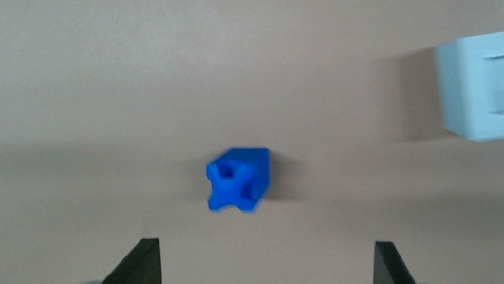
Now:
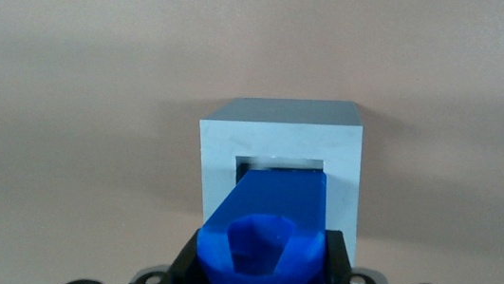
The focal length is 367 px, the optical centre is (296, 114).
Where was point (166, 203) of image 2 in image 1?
[390, 137]
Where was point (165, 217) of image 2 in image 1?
[390, 148]
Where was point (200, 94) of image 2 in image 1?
[409, 48]
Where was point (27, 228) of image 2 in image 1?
[280, 178]
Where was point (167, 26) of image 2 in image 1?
[380, 4]
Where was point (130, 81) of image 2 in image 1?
[356, 48]
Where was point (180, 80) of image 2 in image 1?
[393, 41]
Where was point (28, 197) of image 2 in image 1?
[281, 152]
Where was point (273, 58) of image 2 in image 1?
[459, 13]
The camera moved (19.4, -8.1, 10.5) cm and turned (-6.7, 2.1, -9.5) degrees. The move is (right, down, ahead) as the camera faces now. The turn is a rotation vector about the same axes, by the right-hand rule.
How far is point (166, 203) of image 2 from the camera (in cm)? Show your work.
Same point in image 1: (390, 137)
Lens distortion: small
With the camera's turn undone = (390, 137) rotated by (6.7, -2.1, 9.5) degrees = (374, 108)
Parallax in x = 374 - 166 = 208 px
Pixels from centre = 374 - 296 = 78 px
Depth = (focal length * move right - pixels from centre * move ahead) / parallax = (367 * 19.4 - 78 * 10.5) / 208 = (7119.8 - 819) / 208 = 6300.8 / 208 = 30.3 cm
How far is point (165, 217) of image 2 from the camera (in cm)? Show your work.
Same point in image 1: (390, 148)
Lens distortion: small
With the camera's turn undone = (390, 148) rotated by (6.7, -2.1, 9.5) degrees = (372, 119)
Parallax in x = 372 - 165 = 207 px
Pixels from centre = 372 - 296 = 76 px
Depth = (focal length * move right - pixels from centre * move ahead) / parallax = (367 * 19.4 - 76 * 10.5) / 207 = (7119.8 - 798) / 207 = 6321.8 / 207 = 30.5 cm
